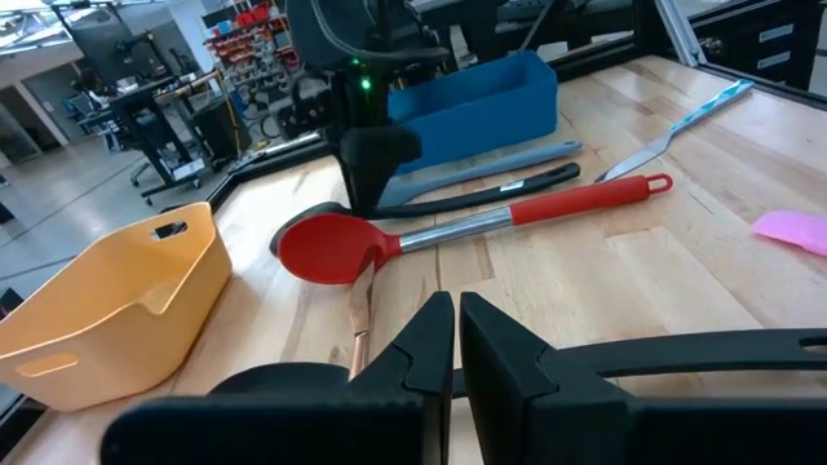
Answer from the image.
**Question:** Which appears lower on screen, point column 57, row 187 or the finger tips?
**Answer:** The finger tips.

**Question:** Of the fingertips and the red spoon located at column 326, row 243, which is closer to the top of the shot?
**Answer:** The red spoon located at column 326, row 243.

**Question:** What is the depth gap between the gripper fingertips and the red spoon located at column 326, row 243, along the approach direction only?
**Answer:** 10.2 inches.

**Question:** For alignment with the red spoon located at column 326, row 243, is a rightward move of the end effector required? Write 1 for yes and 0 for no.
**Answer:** 0

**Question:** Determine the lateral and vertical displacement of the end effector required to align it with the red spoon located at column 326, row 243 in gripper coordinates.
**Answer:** 3.7 inches left, 3.2 inches down.

